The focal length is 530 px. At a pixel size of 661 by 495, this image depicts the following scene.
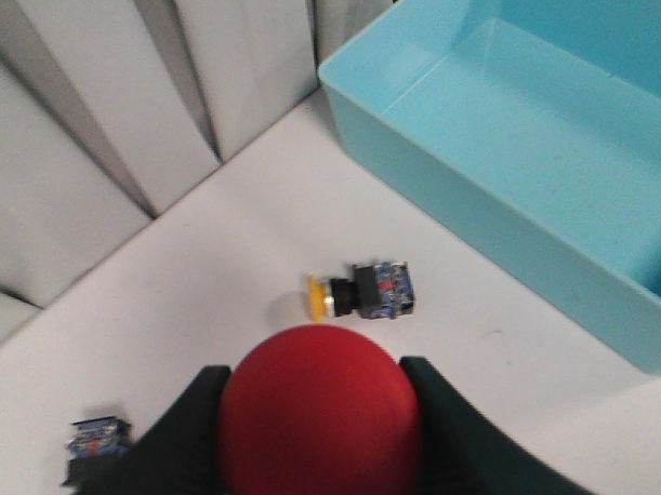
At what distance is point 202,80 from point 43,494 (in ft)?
1.005

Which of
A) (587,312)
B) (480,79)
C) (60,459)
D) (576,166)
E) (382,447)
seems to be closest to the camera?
(382,447)

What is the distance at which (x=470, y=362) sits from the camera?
1.257 ft

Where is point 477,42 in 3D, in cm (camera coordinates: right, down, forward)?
(13.7, -19.1, 49.0)

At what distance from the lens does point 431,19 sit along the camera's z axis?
42.8 centimetres

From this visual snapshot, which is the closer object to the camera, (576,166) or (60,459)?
(60,459)

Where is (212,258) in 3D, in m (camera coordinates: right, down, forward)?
(-0.098, 0.009, 0.442)

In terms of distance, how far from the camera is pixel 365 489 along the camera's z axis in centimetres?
8.1

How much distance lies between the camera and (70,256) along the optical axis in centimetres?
40.7

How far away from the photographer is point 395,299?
0.379 meters

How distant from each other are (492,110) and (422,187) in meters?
0.126

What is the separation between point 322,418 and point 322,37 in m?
0.411

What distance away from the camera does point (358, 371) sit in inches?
3.47

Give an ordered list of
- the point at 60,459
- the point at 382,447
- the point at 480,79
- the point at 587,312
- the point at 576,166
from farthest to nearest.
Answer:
1. the point at 480,79
2. the point at 576,166
3. the point at 60,459
4. the point at 587,312
5. the point at 382,447

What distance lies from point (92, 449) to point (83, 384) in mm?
63

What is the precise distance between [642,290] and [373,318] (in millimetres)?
175

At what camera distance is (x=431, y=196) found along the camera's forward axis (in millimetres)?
395

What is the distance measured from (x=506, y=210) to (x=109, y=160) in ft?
0.838

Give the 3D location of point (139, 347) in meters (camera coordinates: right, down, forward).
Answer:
(-0.149, 0.078, 0.418)

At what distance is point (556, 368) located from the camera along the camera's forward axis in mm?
375

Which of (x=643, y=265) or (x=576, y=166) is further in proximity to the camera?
(x=576, y=166)

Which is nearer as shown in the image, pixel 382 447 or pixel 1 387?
pixel 382 447

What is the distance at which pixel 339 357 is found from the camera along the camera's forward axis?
90 millimetres
